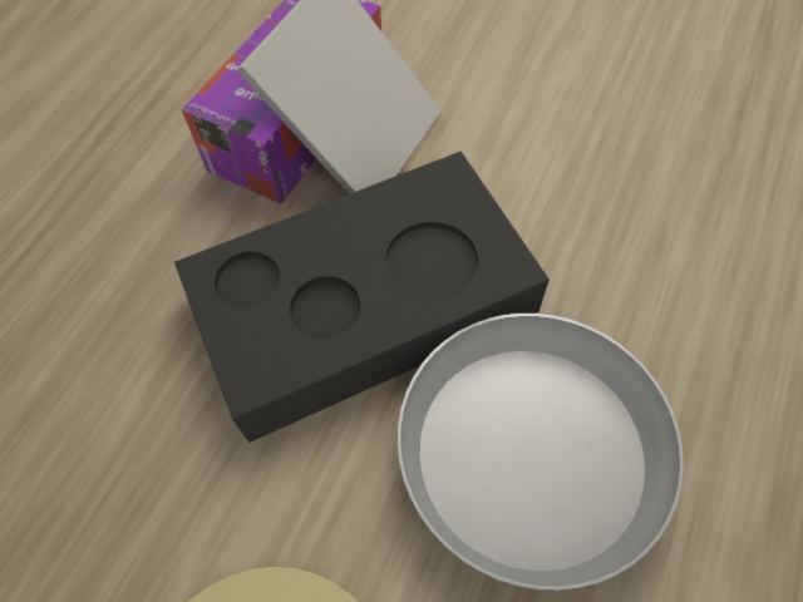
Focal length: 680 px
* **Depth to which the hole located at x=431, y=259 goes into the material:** 0.4 cm
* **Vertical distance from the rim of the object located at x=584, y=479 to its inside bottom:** 2.1 cm
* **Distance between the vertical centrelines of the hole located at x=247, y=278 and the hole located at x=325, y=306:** 3.9 cm
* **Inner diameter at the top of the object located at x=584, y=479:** 11.2 cm
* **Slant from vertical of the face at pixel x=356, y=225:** 90°
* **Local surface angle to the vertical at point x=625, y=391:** 38°
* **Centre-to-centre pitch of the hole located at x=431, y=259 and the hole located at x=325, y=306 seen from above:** 5.3 cm
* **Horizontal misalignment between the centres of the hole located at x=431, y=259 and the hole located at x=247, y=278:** 8.5 cm
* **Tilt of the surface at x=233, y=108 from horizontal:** 0°
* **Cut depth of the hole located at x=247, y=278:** 0.5 cm
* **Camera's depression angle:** 61°
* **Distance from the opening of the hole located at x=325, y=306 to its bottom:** 0.6 cm
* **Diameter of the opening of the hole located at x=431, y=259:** 4.2 cm
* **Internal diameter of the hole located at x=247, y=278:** 3.0 cm
